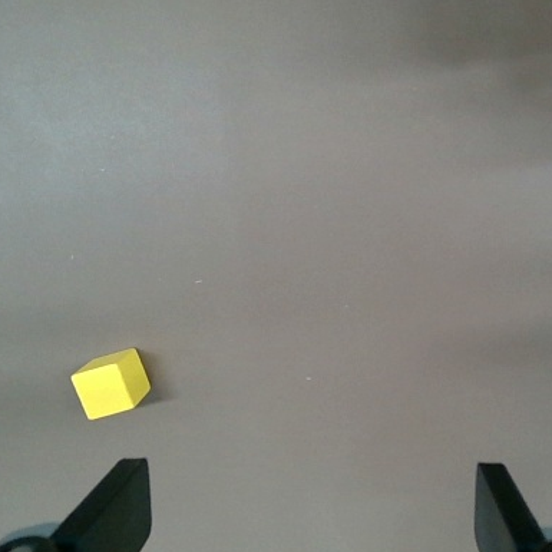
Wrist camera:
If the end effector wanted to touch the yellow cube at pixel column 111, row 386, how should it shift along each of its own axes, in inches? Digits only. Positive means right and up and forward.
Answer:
[-8.7, -3.6, 14.3]
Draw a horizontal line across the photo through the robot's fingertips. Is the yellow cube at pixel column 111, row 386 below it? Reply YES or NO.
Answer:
NO.
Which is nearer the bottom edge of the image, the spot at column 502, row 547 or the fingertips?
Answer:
The spot at column 502, row 547.
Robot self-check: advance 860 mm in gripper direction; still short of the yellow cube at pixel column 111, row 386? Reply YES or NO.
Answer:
NO.
